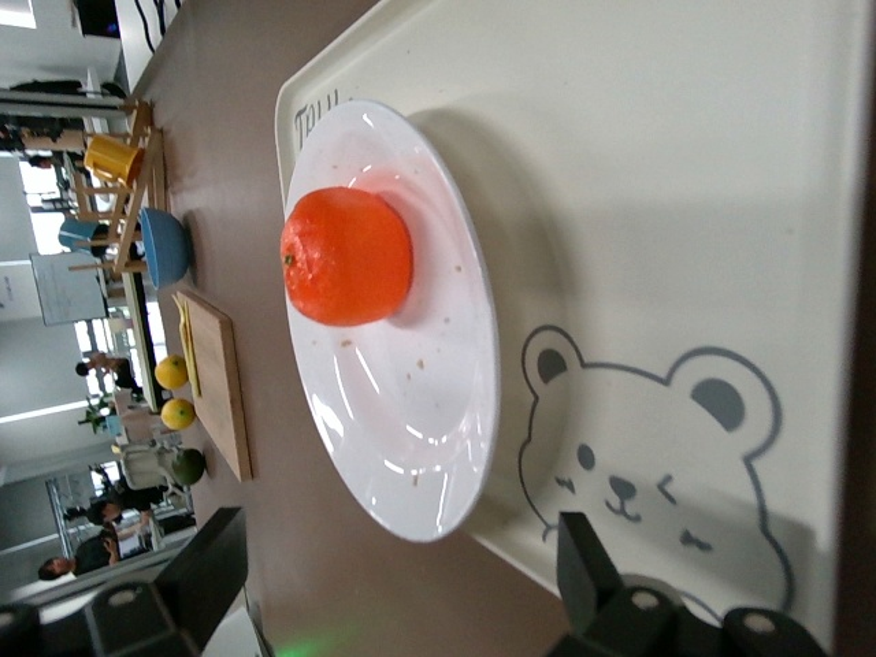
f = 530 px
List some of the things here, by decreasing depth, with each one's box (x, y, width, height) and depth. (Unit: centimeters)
- yellow lemon: [160, 398, 36, 32]; 108.1 cm
- yellow lemon: [155, 355, 34, 35]; 103.1 cm
- yellow mug: [83, 134, 61, 54]; 89.1 cm
- blue bowl: [140, 207, 50, 82]; 83.3 cm
- wooden cutting board: [178, 292, 74, 188]; 79.4 cm
- white plate: [285, 100, 215, 441]; 31.7 cm
- orange fruit: [281, 186, 132, 140]; 25.6 cm
- white bear tray: [276, 0, 596, 647]; 16.8 cm

